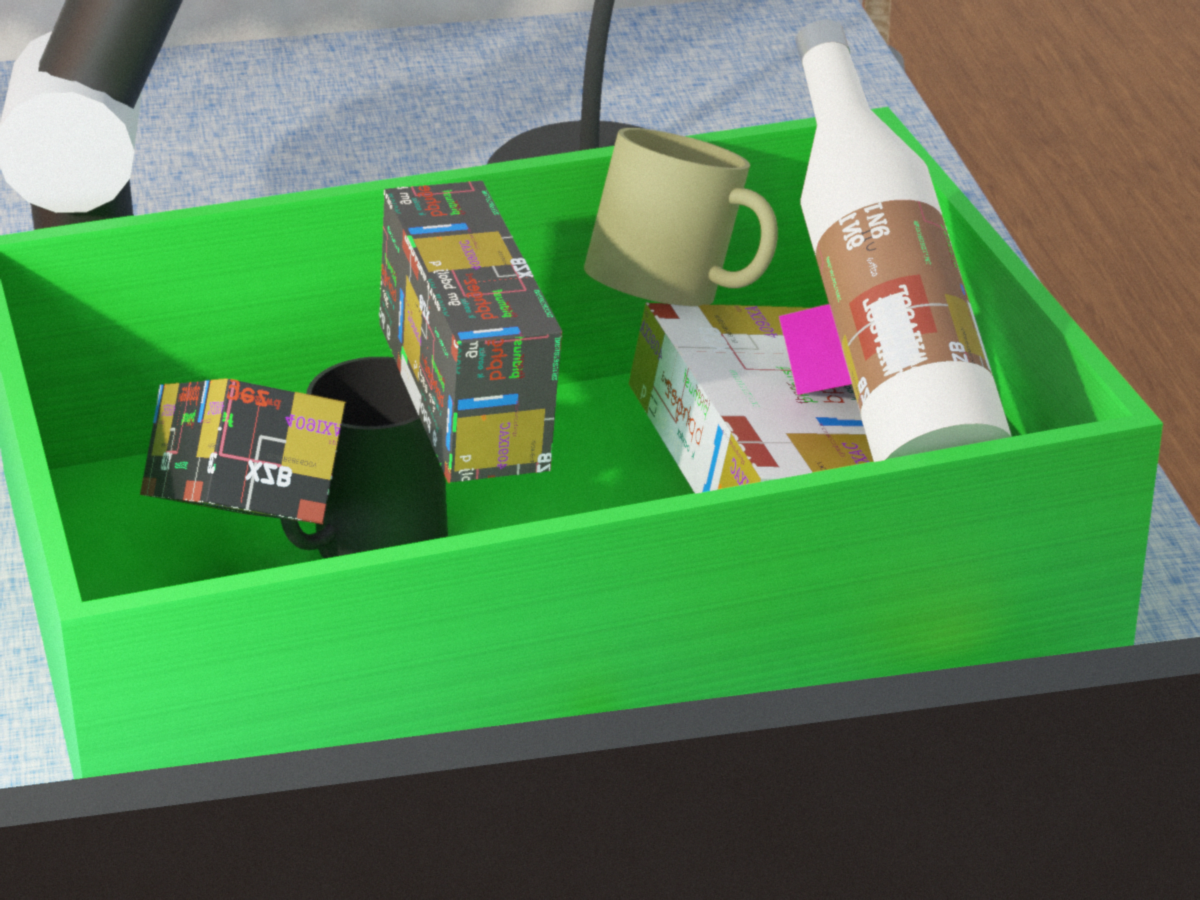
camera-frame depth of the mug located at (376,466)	1.64 meters
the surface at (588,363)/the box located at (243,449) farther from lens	The surface at (588,363)
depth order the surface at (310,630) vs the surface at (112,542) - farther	The surface at (112,542)
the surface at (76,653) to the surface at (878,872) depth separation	0.38 meters
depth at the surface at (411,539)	1.67 meters
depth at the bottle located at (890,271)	1.55 meters
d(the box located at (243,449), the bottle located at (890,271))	0.37 meters
